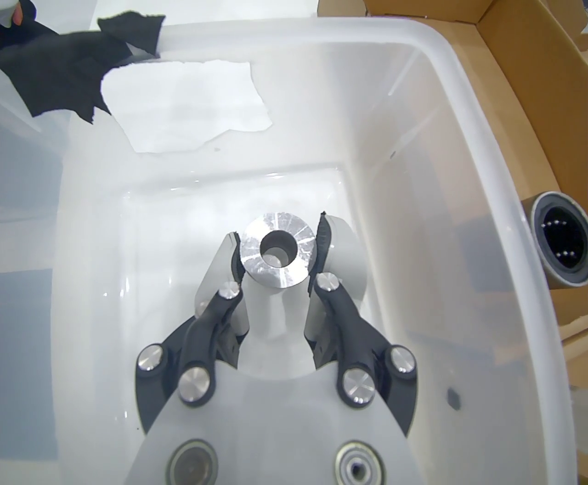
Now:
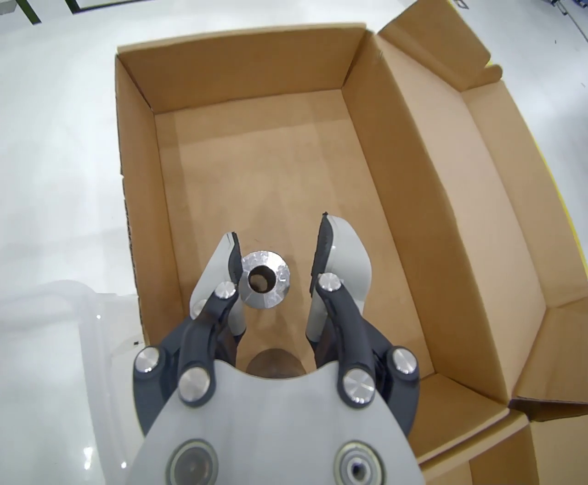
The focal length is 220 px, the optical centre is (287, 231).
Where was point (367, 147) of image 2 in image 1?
[510, 68]
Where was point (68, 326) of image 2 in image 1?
[249, 186]
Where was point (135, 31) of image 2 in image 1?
out of view
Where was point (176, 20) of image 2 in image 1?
out of view
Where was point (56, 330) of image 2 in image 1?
[234, 189]
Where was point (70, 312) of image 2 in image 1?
[251, 173]
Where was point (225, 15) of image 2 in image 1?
out of view
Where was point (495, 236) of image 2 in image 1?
out of view
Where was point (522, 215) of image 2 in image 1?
out of view
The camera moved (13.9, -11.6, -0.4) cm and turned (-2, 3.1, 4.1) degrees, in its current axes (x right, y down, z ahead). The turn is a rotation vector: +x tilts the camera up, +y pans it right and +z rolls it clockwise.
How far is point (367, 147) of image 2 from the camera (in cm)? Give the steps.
Match in image 1: (510, 68)
Lens distortion: too large to triangulate
Depth ≈ 21.9 cm
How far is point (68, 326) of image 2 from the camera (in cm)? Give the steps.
Match in image 1: (249, 186)
Lens distortion: too large to triangulate
Depth ≈ 16.8 cm
